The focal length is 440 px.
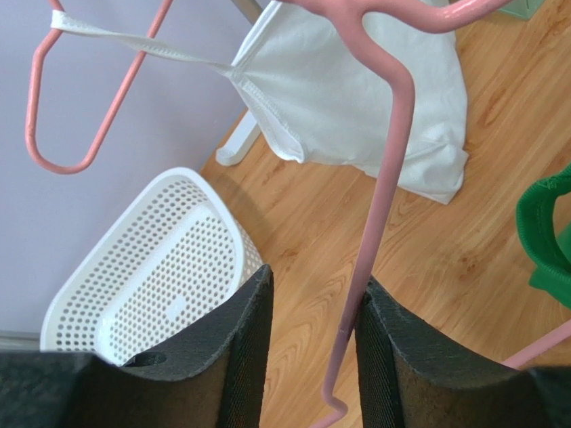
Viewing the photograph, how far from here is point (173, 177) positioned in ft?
2.035

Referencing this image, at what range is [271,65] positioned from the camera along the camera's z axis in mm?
324

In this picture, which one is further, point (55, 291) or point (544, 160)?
point (55, 291)

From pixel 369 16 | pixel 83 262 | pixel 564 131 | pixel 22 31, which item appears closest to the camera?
pixel 369 16

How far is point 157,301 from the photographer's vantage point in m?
0.666

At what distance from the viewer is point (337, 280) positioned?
526 mm

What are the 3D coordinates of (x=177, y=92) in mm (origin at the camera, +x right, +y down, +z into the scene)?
(-151, -172, 637)

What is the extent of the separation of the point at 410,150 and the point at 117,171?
0.418 meters

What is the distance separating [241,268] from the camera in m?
0.500

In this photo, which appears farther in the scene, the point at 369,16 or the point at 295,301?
the point at 295,301

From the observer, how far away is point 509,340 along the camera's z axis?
1.330ft

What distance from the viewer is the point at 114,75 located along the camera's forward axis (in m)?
0.573

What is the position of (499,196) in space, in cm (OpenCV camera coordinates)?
(22.8, -1.8, 45.2)

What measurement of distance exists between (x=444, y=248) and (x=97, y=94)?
462 millimetres

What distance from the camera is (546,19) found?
19.04 inches

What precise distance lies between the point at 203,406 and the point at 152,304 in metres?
0.644

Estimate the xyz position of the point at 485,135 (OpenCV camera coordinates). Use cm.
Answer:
(22.6, -8.8, 48.2)

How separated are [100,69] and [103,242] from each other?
240 millimetres

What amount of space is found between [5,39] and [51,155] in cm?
14.2

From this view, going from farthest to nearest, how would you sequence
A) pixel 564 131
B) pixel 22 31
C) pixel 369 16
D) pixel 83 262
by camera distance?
pixel 83 262, pixel 22 31, pixel 564 131, pixel 369 16

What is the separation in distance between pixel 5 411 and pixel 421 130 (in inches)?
18.29

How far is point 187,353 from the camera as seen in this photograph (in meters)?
0.081

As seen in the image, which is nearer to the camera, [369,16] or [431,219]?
[369,16]
